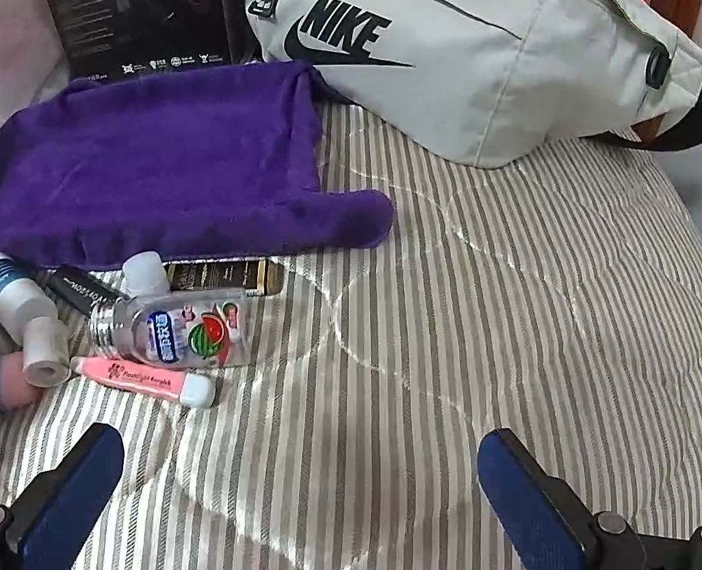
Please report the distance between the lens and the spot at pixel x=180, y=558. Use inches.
Approx. 5.8 inches
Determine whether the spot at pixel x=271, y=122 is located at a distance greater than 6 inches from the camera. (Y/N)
Y
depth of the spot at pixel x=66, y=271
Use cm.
Approx. 23.0 centimetres
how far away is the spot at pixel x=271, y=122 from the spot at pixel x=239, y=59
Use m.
Approx. 0.172 metres
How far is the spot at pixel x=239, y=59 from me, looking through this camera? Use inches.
Approx. 16.8 inches
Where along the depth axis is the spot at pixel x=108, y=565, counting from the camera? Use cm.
Approx. 13.9 centimetres
